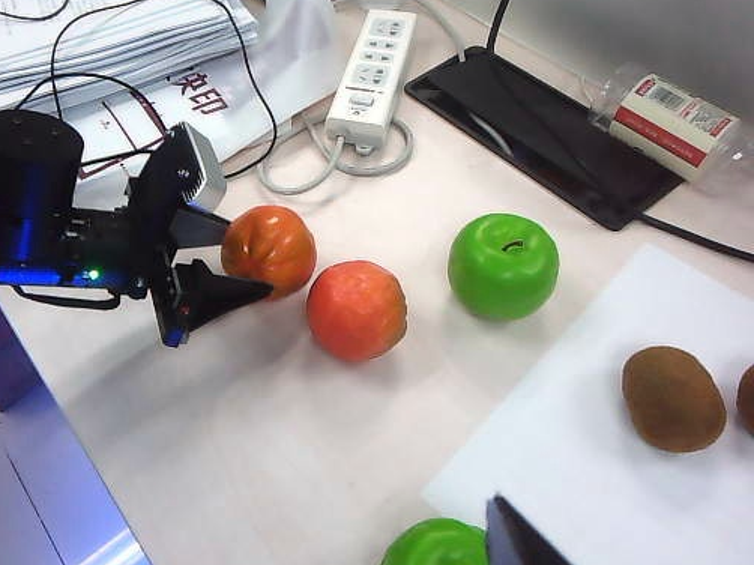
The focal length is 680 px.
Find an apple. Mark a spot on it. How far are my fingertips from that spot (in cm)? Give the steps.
Where the fingertips would meet: pixel (218, 505), depth ≈ 9.6 cm
Apple: pixel (505, 260), depth ≈ 49.5 cm
Ahead = object depth − fingertip depth = 49.5 − 9.6 = 39.9 cm
Right of the fingertips ≈ 17.0 cm
Down from the fingertips ≈ -2.2 cm
Total distance = √(ahead² + right² + down²) = √(39.9² + 17.0² + (-2.2)²) = 43.4 cm
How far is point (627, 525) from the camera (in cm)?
44.2
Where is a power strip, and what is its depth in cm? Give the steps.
Location: (365, 102)
Edges: (346, 70), (400, 88)
Size in the image = √((400 − 346)² + (88 − 70)²) = 57 px
Physical size ≈ 5.9 cm
Depth = focal length × physical size / size in the image = 680 × 5.9 / 57 = 70.4 cm
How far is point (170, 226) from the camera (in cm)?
48.5
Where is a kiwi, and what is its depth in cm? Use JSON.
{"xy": [672, 395], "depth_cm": 44.5}
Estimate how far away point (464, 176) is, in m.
0.646
